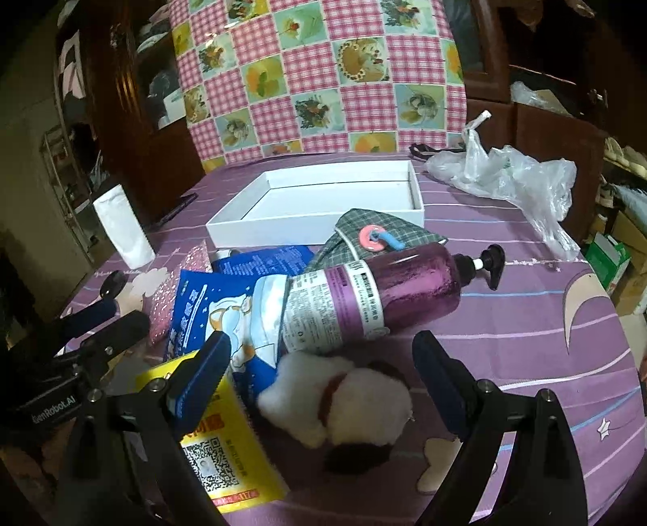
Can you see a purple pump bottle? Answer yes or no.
yes
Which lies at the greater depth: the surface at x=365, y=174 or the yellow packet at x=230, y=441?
the surface at x=365, y=174
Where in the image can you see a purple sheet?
x=525, y=323
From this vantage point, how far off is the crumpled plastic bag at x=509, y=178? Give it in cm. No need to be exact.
22 cm
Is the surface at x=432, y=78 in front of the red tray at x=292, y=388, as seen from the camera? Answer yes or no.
no red tray in this image
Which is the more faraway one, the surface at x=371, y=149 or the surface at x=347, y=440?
the surface at x=371, y=149
